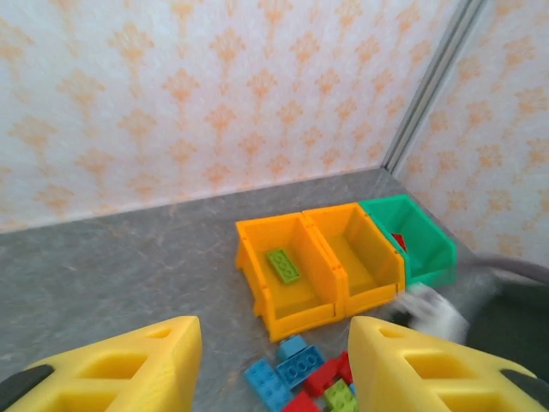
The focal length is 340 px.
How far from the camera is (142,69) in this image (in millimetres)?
489

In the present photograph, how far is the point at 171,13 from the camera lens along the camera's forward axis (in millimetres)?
456

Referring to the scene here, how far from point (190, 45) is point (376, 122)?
0.476 m

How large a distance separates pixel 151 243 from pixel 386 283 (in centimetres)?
40.5

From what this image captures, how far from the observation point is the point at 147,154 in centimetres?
58.7

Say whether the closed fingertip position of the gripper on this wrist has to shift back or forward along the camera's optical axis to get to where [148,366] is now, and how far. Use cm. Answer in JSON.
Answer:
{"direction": "back", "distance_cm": 3.0}

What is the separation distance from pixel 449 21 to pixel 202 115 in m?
0.538

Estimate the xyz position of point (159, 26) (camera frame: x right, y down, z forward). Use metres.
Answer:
(-0.152, -0.248, 0.461)

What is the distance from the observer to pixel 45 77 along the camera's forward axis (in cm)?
44.3

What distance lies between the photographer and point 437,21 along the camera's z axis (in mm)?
669

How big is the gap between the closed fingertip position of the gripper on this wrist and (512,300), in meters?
0.155

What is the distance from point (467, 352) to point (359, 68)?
0.683 meters

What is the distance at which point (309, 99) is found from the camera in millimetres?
662

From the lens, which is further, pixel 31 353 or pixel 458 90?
pixel 458 90

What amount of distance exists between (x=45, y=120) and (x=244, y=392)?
46.4 cm

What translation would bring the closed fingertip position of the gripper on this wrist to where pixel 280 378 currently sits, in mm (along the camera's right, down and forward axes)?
(13, 189, 343)

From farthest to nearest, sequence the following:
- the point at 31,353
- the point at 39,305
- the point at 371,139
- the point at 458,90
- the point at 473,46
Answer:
the point at 371,139 > the point at 458,90 > the point at 473,46 > the point at 39,305 > the point at 31,353

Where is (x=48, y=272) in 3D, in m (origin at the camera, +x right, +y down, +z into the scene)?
(-0.331, 0.098, 0.499)

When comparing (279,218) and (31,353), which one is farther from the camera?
(279,218)

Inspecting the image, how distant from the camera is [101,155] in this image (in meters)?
0.550

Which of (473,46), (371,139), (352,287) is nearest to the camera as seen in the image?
(352,287)

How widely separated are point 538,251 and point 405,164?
354mm

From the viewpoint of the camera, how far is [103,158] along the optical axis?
55.4cm

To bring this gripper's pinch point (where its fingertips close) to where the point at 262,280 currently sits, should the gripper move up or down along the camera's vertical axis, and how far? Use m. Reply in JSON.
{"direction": "down", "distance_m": 0.066}

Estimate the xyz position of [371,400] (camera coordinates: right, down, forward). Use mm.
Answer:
(23, 44, 77)

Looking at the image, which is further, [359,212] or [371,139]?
[371,139]

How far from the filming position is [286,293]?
54.5 cm
